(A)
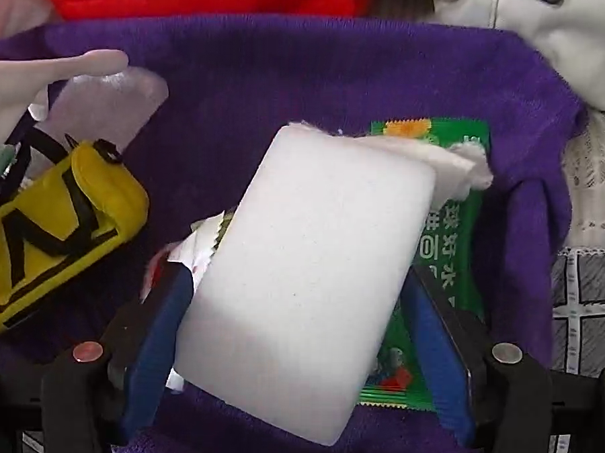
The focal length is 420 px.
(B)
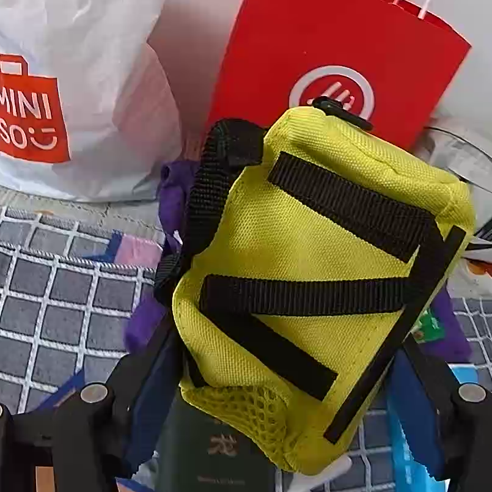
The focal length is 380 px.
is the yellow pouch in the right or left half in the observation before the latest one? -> Left
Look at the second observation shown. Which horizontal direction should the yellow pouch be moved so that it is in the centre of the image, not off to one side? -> Left
